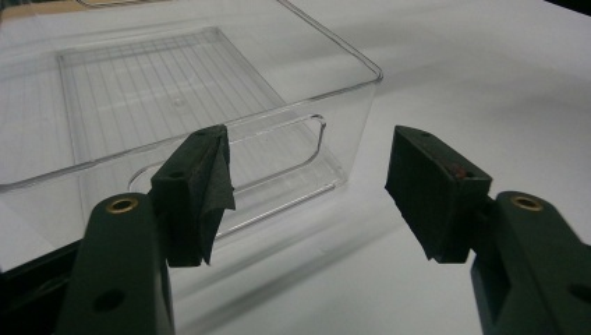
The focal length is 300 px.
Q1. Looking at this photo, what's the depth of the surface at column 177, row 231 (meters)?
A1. 0.079

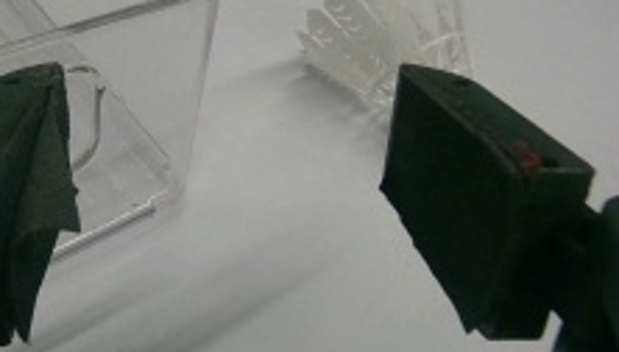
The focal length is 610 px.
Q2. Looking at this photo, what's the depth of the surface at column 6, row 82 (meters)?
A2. 0.090

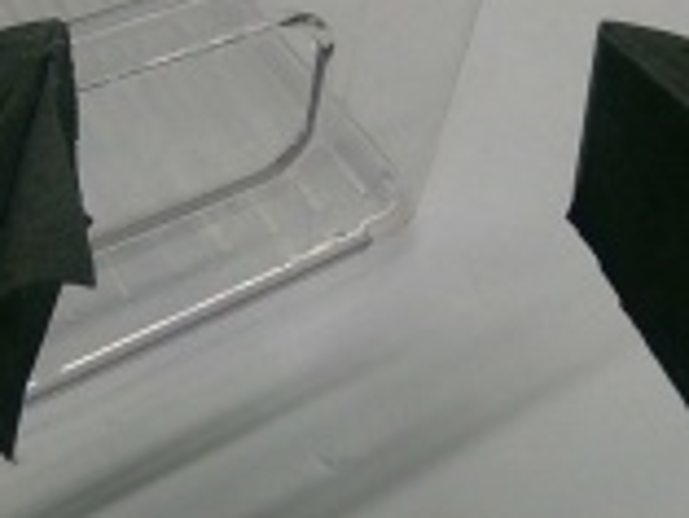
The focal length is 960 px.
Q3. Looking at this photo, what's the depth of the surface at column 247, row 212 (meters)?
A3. 0.189

